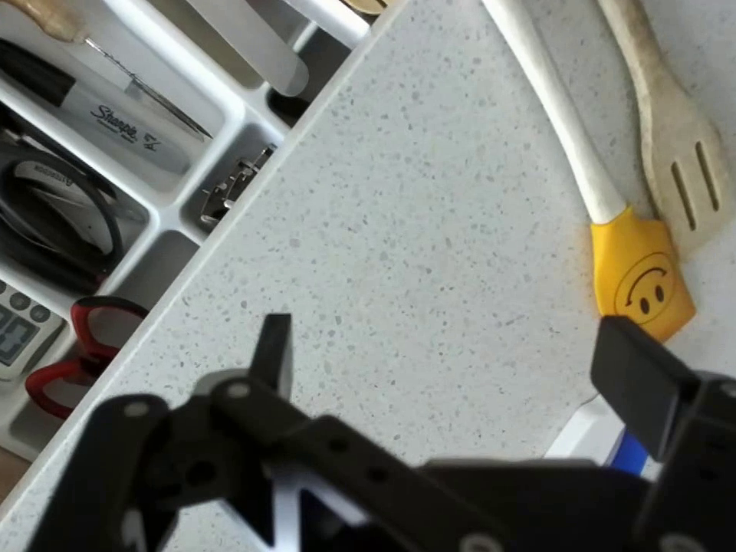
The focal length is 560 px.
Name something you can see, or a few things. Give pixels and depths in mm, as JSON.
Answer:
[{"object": "yellow-headed spatula", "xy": [639, 268], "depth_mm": 354}, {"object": "wooden slotted spatula", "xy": [681, 146], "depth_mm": 349}]

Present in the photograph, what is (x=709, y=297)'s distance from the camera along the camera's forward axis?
1.313ft

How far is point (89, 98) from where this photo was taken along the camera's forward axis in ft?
1.203

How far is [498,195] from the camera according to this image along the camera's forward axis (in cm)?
32.5

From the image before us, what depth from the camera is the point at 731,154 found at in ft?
1.243

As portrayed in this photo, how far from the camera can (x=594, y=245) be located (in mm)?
345

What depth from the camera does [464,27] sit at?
29.8 centimetres

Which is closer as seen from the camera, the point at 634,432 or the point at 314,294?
the point at 634,432

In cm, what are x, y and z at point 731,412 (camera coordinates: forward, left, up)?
(11.3, -7.0, -2.6)

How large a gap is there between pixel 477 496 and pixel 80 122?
372 millimetres

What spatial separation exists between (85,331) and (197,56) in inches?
7.62

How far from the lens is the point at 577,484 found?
0.093m

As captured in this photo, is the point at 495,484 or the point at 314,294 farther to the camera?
the point at 314,294

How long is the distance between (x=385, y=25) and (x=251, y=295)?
15.3cm

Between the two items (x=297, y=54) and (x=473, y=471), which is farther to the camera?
(x=297, y=54)

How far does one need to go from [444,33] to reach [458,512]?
27.2 centimetres

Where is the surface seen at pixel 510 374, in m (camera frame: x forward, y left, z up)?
(0.355, -0.088, -0.061)

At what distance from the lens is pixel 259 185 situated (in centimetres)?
28.0
